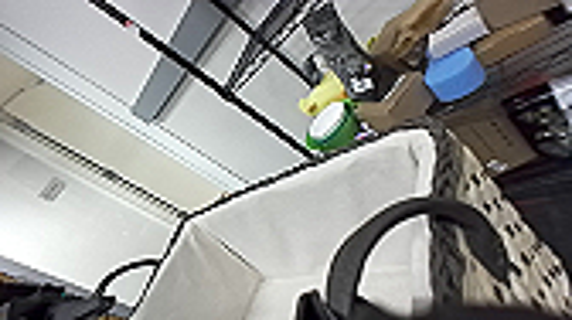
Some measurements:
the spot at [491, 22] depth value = 64.5 cm
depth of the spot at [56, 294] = 35.8 cm
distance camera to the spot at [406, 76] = 76.4 cm
